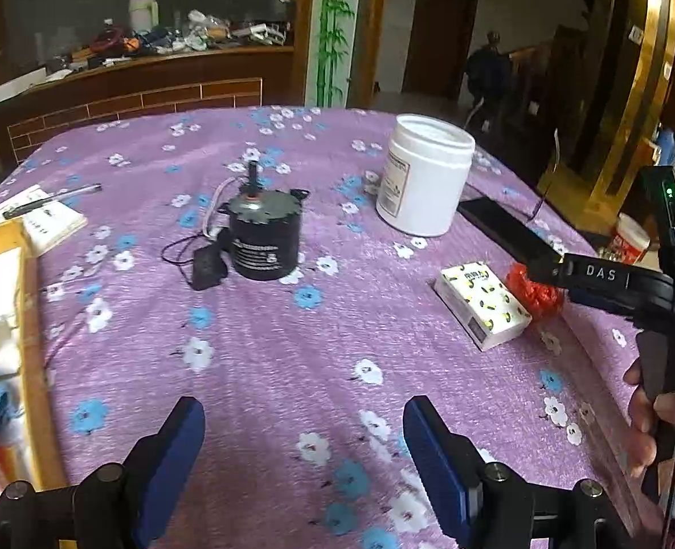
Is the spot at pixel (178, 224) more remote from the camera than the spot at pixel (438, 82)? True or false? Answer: False
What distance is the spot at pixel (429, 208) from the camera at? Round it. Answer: Approximately 33 centimeters.
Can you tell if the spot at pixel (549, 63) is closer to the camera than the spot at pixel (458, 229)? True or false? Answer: False
